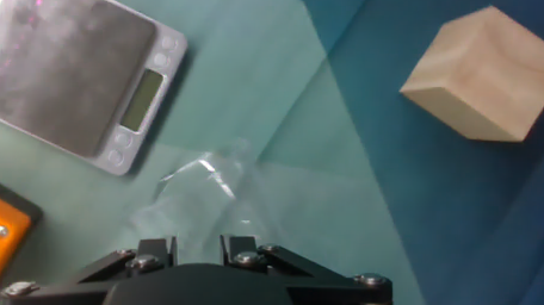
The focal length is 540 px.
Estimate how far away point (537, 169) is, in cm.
38.0
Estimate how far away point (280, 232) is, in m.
0.368
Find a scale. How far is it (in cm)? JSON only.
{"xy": [74, 60], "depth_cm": 35.1}
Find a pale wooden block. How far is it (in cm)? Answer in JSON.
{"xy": [487, 73], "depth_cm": 32.1}
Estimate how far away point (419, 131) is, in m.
0.377
